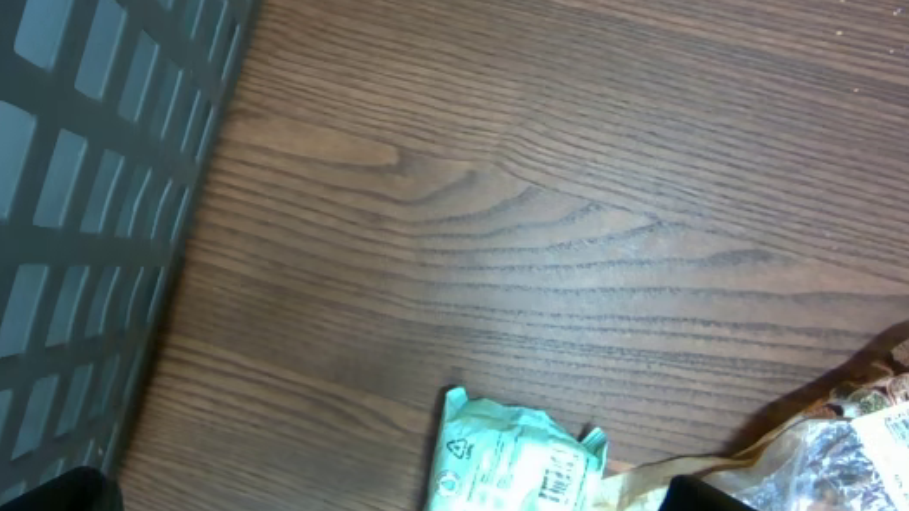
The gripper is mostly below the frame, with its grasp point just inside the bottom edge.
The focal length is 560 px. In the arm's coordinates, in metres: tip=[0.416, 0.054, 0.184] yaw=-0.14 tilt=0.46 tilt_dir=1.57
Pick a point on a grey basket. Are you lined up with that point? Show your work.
Grey basket: at (26, 103)
Where the gripper would land: (403, 370)
Error right in the picture ≈ -0.086 m
Error up in the picture ≈ 0.079 m
Picture right, in the arm's axes = (cos(yaw), sin(yaw)) = (cos(-0.14), sin(-0.14)) = (0.990, -0.140)
Picture up, in the arm's axes = (-sin(yaw), cos(yaw)) = (0.140, 0.990)
Move = error right × picture right + error up × picture up = -0.086 × (0.990, -0.140) + 0.079 × (0.140, 0.990) = (-0.074, 0.090) m
New position = tip + move = (0.416, 0.054) + (-0.074, 0.090) = (0.342, 0.144) m
Distance to move = √((-0.074)² + 0.090²) = 0.117 m
Lined up (within 0.02 m)? 0.117 ≥ 0.02, so no
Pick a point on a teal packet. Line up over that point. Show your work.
Teal packet: at (515, 477)
Where the gripper would land: (403, 370)
Error right in the picture ≈ 0.052 m
Error up in the picture ≈ -0.045 m
Picture right, in the arm's axes = (cos(yaw), sin(yaw)) = (cos(-0.14), sin(-0.14)) = (0.990, -0.140)
Picture up, in the arm's axes = (-sin(yaw), cos(yaw)) = (0.140, 0.990)
Move = error right × picture right + error up × picture up = 0.052 × (0.990, -0.140) + (-0.045) × (0.140, 0.990) = (0.045, -0.052) m
New position = tip + move = (0.416, 0.054) + (0.045, -0.052) = (0.461, 0.002) m
Distance to move = √(0.045² + (-0.052)²) = 0.069 m
Lined up before the move (within 0.02 m)? 0.069 ≥ 0.02, so no
